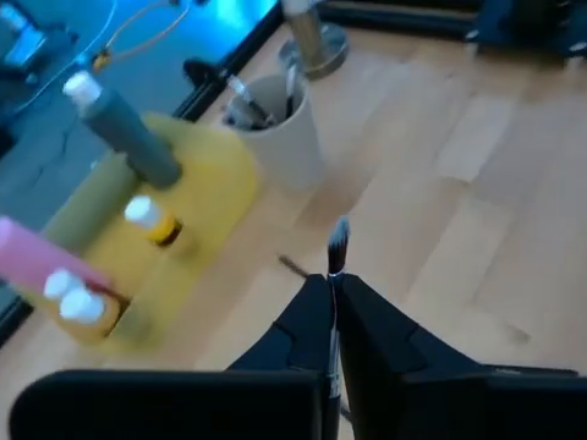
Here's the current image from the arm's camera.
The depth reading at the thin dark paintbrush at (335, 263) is 10 centimeters.
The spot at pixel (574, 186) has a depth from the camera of 35 centimeters.
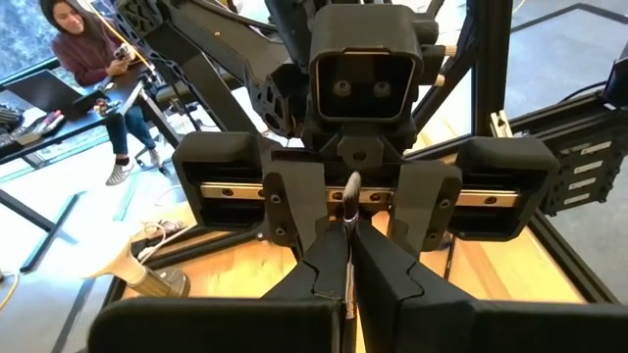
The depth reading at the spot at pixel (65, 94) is 181 centimeters.
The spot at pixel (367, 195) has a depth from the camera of 17 centimeters.
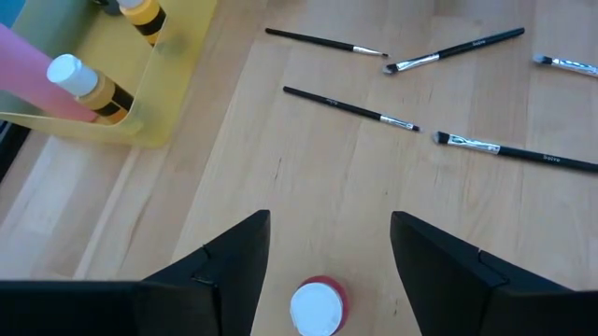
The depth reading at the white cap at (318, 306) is 15 centimeters.
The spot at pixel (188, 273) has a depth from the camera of 6 centimeters.
